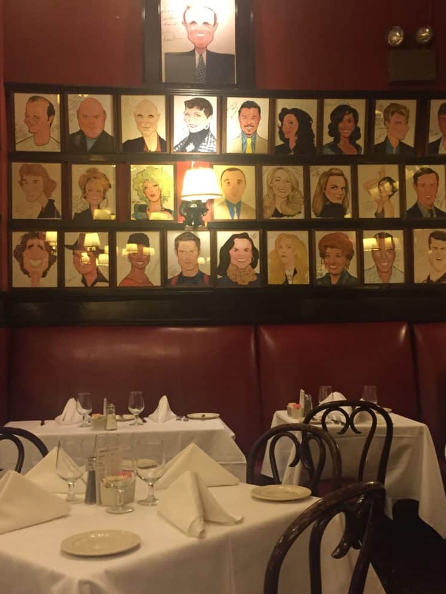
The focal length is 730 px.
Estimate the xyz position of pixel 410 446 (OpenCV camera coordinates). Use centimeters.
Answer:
(103, 83, 404)

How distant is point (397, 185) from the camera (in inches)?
221

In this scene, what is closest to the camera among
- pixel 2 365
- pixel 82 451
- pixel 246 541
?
pixel 246 541

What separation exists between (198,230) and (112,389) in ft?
4.29

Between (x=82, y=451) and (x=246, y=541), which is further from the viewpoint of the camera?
(x=82, y=451)

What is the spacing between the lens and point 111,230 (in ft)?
17.4

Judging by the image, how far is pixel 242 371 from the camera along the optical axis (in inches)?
205

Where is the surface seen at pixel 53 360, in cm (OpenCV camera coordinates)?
(-116, 44, 502)

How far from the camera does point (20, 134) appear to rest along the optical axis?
5.23m

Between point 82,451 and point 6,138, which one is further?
point 6,138

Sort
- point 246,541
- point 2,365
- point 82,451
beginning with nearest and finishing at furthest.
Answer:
point 246,541
point 82,451
point 2,365

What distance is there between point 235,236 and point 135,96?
4.13 ft

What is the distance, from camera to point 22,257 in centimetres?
519

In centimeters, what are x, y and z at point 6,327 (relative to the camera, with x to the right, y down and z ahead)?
(-149, 21, 505)

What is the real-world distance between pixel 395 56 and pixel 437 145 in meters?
0.75

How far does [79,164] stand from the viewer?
17.4 ft

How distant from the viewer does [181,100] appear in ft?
17.6

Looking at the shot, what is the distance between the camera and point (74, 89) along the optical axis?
5277 millimetres

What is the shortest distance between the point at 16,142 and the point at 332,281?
2517mm

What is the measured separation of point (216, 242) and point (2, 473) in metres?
2.43

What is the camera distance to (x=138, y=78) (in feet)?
17.7

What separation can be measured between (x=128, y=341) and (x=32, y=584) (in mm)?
3454

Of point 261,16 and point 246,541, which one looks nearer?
point 246,541
